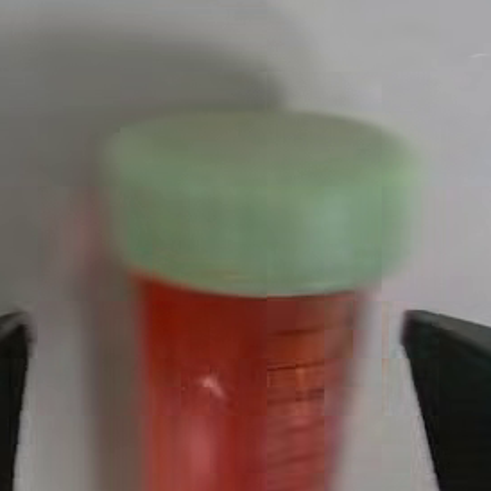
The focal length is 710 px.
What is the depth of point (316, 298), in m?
0.082
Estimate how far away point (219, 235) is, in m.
0.076
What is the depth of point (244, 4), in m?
0.089
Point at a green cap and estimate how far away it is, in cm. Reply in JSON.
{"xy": [230, 201], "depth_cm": 7.5}
